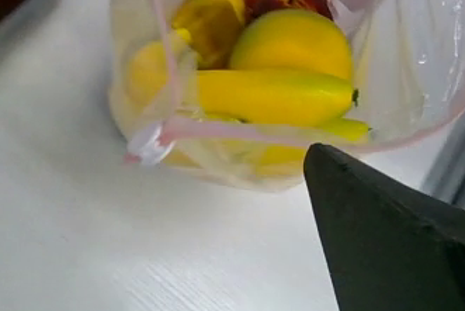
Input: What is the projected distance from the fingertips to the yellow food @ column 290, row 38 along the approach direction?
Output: 14.4 centimetres.
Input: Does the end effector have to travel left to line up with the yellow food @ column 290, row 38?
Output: No.
